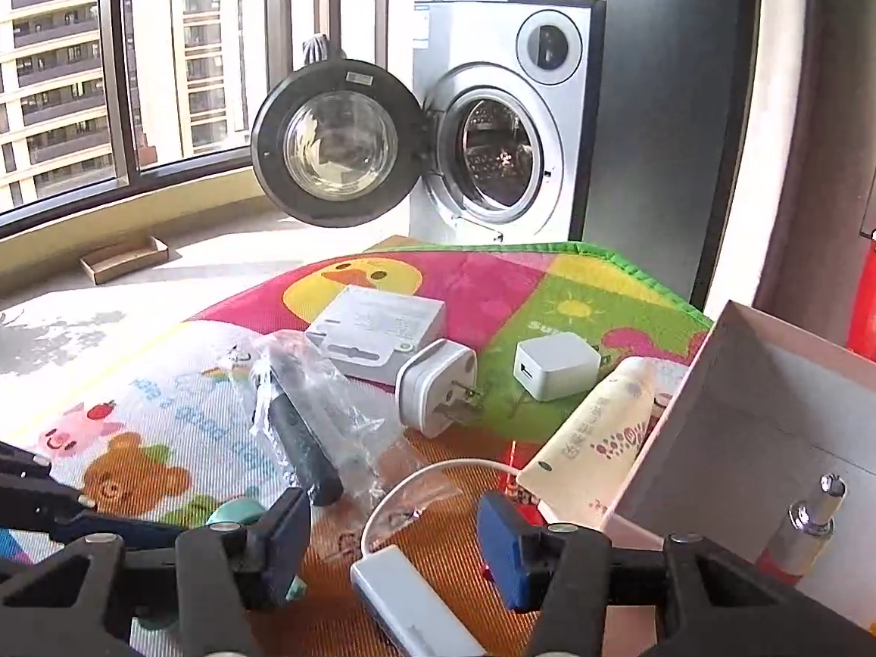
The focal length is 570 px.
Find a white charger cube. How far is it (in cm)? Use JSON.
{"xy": [556, 365], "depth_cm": 30.6}
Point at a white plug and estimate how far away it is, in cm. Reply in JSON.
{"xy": [434, 387], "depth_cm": 26.6}
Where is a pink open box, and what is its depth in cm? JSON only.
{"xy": [840, 433], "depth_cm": 25.1}
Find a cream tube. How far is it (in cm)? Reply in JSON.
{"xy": [597, 440], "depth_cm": 24.6}
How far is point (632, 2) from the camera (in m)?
0.920
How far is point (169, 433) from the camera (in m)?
0.281
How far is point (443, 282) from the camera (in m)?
0.432
